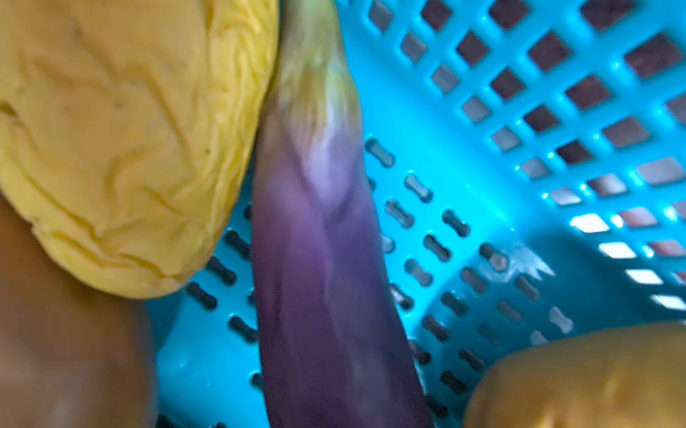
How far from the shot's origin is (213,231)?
0.284 feet

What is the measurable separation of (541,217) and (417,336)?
5.0 centimetres

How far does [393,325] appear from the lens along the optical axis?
8.6 cm

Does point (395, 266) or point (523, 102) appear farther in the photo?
point (395, 266)

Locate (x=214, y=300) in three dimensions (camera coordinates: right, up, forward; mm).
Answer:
(-39, -25, 127)

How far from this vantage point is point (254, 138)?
9.0 centimetres

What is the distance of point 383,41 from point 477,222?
0.183 feet

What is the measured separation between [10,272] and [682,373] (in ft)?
0.446

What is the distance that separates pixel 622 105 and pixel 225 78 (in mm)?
73

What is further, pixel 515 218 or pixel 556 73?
pixel 515 218

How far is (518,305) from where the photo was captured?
0.126 m

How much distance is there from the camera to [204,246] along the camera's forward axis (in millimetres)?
87

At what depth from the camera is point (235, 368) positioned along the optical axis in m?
0.125

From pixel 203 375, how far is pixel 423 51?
0.351ft

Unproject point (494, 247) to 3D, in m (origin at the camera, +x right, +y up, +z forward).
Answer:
(0.047, -0.010, 0.126)

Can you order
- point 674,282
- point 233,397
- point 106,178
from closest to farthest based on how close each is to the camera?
1. point 106,178
2. point 674,282
3. point 233,397

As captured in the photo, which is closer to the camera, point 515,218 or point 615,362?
point 615,362

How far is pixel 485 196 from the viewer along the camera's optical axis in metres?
0.124

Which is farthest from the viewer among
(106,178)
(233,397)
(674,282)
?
(233,397)

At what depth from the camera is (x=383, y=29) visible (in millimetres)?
108

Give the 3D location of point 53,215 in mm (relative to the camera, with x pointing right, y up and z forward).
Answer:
(-52, -1, 77)

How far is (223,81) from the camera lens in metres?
0.078

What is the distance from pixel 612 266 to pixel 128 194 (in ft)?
0.409
